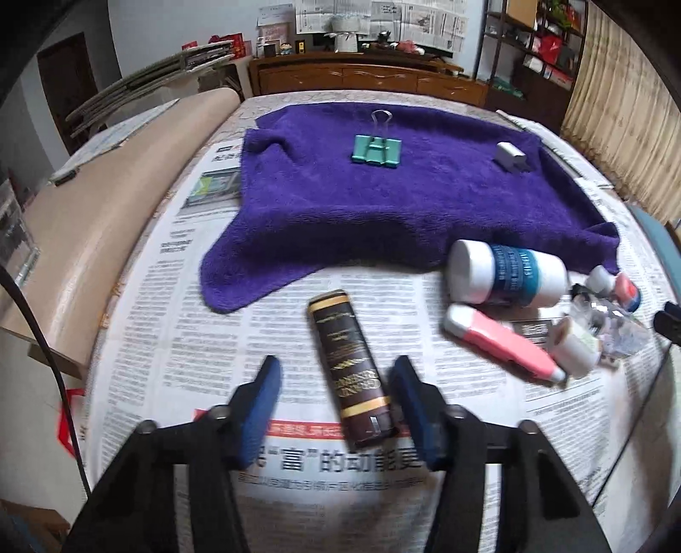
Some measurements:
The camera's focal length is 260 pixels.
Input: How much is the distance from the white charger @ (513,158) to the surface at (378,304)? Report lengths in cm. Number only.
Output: 24.1
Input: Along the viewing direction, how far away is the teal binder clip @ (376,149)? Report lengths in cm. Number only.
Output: 20.8
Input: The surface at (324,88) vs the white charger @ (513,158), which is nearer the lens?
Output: white charger @ (513,158)
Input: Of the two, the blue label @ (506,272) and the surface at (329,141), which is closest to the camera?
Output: blue label @ (506,272)
